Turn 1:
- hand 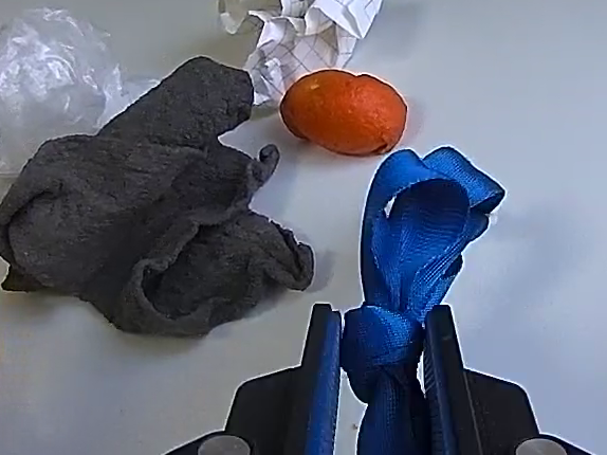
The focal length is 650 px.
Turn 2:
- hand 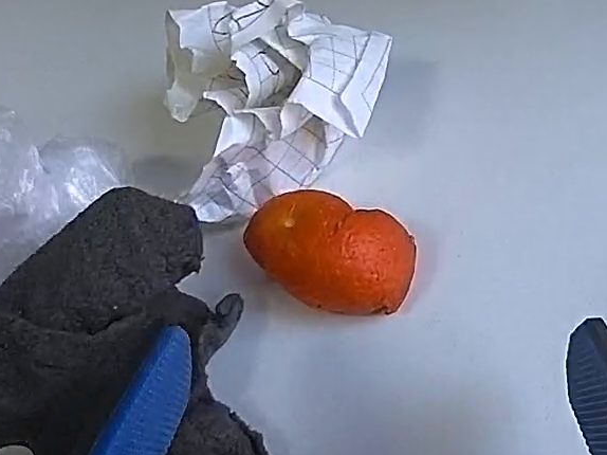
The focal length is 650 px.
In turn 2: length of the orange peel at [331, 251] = 4.3 centimetres
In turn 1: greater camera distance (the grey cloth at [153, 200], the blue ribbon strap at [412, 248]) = The grey cloth
